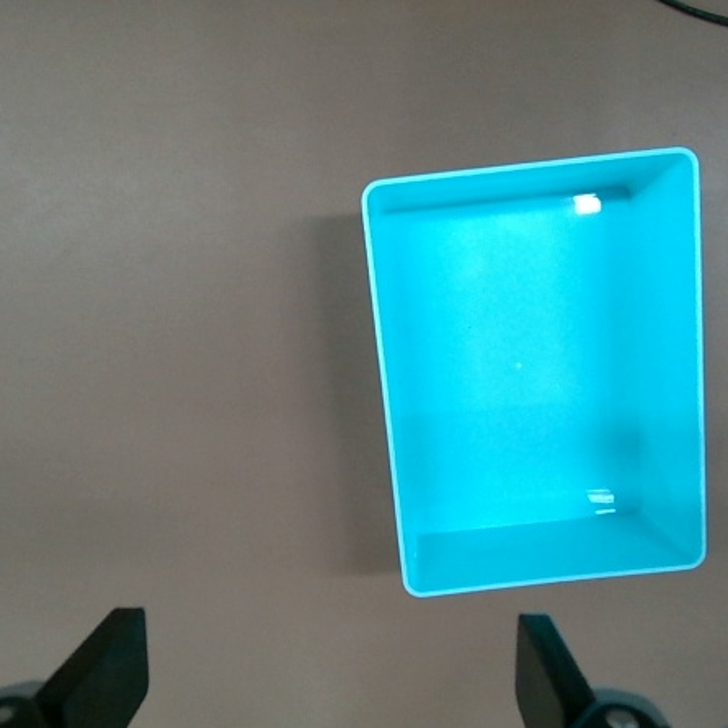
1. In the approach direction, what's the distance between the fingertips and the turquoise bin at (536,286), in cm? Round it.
About 41 cm along the axis.
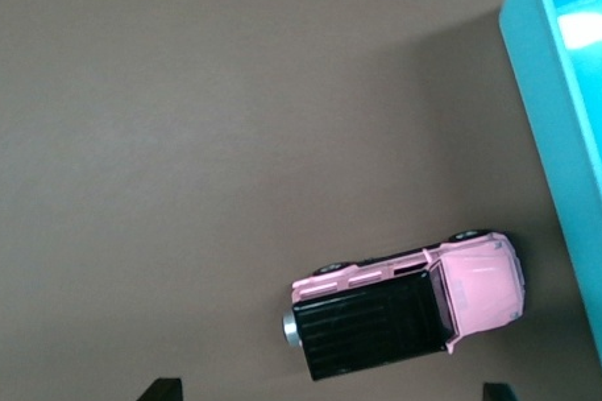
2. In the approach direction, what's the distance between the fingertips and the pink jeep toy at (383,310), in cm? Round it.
About 10 cm along the axis.
